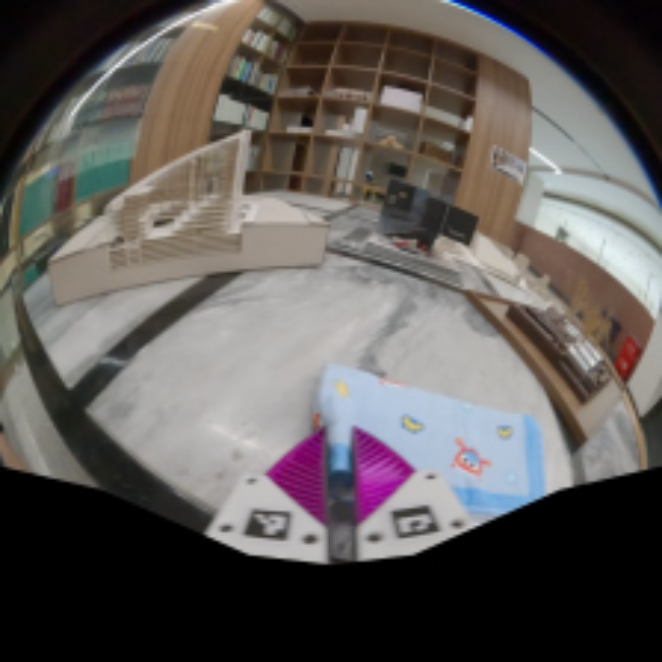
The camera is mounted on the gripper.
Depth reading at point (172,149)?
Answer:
It's about 117 cm away.
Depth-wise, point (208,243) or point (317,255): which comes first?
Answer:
It's point (208,243).
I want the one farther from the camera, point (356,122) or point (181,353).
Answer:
Point (356,122) is more distant.
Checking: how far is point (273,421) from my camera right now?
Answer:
Estimated at 21 cm.
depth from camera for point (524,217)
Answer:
It's 496 cm away.
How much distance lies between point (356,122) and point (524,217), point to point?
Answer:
The distance is about 581 cm.
